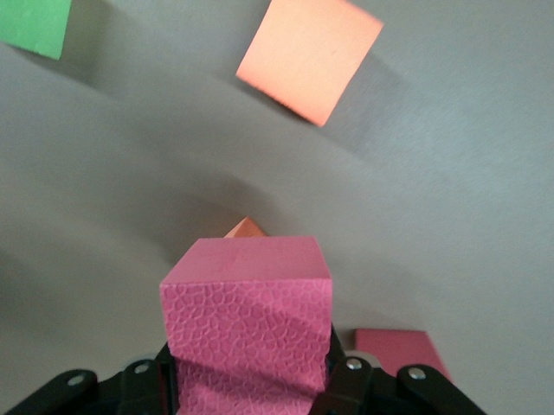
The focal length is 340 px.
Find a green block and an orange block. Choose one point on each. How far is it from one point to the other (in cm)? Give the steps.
Green block: at (33, 25), depth: about 22.4 cm
Orange block: at (310, 45), depth: about 18.2 cm
Gap in the image plane: about 18.6 cm
Depth gap = 22.4 - 18.2 = 4.2 cm
Total distance = sqrt(gap in the image plane^2 + depth gap^2) = sqrt(18.6^2 + 4.2^2) = 19.1 cm
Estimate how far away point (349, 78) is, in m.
0.184
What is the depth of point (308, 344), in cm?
11.8
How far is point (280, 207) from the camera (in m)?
0.267
